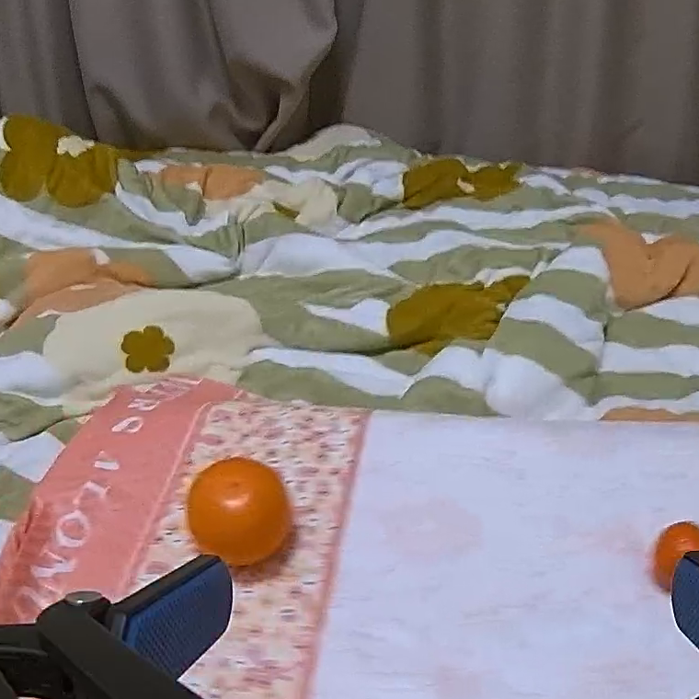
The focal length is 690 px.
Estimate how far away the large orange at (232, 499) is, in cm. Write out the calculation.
Physical size ≈ 5.7 cm
Opposite edges: (215, 462), (262, 560)
Size in the image = √((262 - 215)² + (560 - 462)²) = 109 px
Depth = focal length × physical size / size in the image = 690 × 5.7 / 109 = 36.1 cm
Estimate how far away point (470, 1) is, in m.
1.257
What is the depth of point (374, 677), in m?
0.309
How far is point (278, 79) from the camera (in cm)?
122.5
